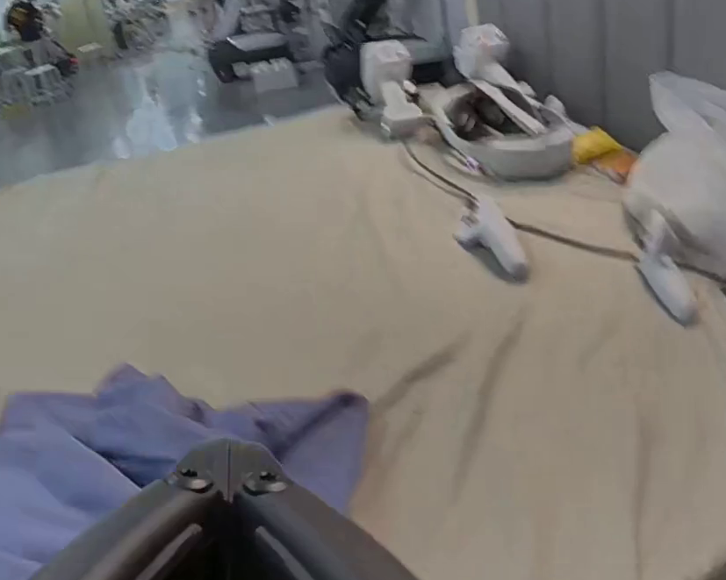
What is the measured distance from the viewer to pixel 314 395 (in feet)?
1.462

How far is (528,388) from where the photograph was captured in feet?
1.424

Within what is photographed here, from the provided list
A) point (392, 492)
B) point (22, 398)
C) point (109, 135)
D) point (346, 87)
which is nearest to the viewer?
point (392, 492)

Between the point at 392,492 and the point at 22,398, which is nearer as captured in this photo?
the point at 392,492

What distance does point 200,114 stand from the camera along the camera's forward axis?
10.435ft

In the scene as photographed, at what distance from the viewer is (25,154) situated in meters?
3.105

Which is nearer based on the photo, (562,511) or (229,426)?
(562,511)

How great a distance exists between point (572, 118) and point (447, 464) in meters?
0.768

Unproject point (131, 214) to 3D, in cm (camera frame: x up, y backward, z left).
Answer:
(12.7, -78.2, 39.5)

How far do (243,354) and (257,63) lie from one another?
11.694 ft

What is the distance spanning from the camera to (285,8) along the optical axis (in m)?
4.224

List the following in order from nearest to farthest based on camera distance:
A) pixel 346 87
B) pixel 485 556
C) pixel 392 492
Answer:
pixel 485 556 < pixel 392 492 < pixel 346 87

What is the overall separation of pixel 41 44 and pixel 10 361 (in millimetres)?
6554

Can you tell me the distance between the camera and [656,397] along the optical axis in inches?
15.91

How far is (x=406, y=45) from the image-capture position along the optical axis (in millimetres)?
2632

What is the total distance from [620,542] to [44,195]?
3.705 feet

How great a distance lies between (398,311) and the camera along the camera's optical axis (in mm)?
533

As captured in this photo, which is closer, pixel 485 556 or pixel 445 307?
pixel 485 556

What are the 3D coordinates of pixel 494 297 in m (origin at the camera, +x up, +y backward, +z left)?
(-0.010, -0.541, -0.145)

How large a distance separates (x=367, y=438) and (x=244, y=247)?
36.0 cm

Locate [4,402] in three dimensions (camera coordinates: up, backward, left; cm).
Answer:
(-13.4, -42.7, 36.9)

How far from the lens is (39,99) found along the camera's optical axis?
4.549 m

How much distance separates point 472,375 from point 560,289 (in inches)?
6.54
